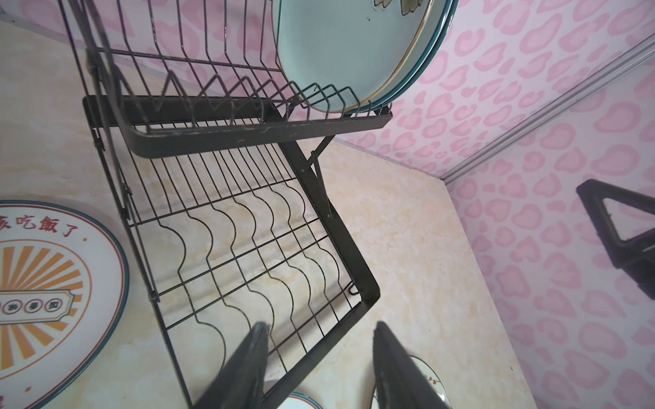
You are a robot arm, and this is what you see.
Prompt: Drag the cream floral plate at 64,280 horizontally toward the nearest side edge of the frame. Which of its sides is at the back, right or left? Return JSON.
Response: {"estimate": "right"}

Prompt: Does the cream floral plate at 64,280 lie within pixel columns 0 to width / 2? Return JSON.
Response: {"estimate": "yes"}

